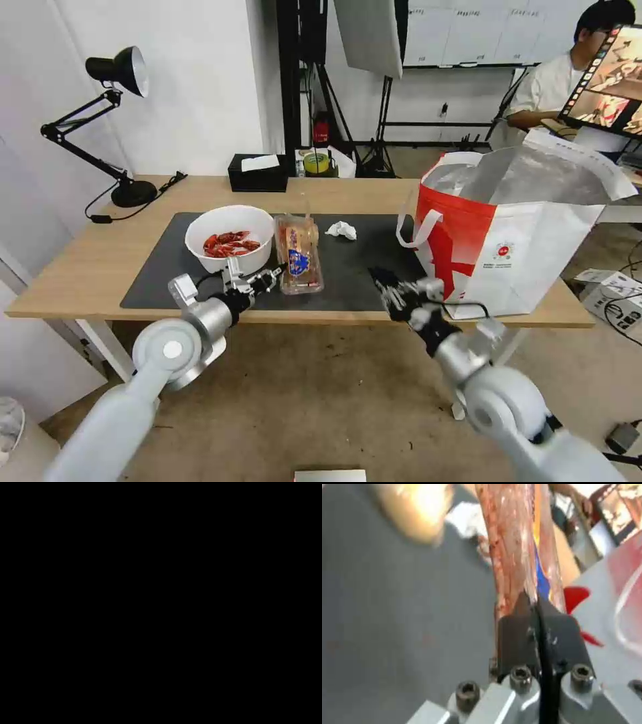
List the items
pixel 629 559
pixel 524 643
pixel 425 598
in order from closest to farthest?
pixel 524 643, pixel 425 598, pixel 629 559

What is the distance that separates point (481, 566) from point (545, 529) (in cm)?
23.9

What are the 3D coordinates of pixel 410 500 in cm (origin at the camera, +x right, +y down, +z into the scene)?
(-7.4, -8.1, 28.8)

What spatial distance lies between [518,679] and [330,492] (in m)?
0.25

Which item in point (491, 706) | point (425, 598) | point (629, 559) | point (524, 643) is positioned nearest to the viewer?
point (491, 706)

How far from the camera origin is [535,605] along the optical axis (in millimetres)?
134

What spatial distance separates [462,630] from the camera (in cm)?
30.8

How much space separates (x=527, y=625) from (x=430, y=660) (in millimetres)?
159

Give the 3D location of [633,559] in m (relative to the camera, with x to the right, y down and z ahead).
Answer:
(0.237, -0.053, 0.393)

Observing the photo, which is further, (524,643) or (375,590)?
(375,590)

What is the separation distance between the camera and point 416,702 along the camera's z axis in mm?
227

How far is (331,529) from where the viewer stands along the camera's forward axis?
0.24m

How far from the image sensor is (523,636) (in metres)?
0.11

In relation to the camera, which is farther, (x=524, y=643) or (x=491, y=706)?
(x=524, y=643)

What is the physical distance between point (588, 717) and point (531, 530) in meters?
0.08

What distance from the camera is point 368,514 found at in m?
0.28

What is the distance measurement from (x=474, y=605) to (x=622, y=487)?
4.560 ft

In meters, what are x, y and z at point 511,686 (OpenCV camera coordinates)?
(0.011, 0.022, 0.094)

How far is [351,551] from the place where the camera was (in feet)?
0.81

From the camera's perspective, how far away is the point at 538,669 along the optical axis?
100 millimetres

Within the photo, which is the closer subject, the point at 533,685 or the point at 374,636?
the point at 533,685

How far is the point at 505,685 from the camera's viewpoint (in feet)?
0.31

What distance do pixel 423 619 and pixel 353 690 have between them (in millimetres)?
93
